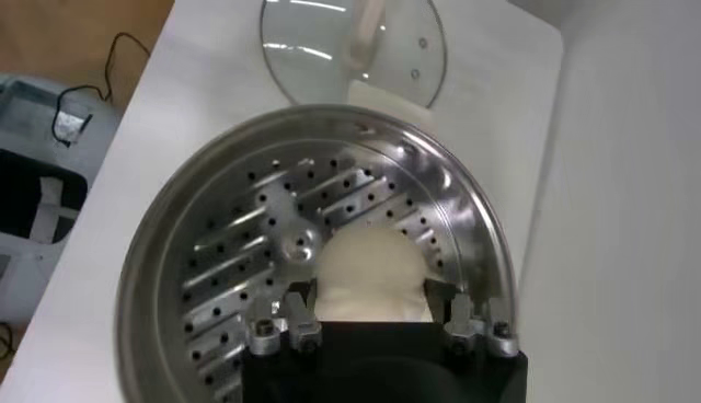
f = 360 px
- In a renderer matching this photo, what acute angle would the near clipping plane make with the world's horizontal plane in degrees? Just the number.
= 16
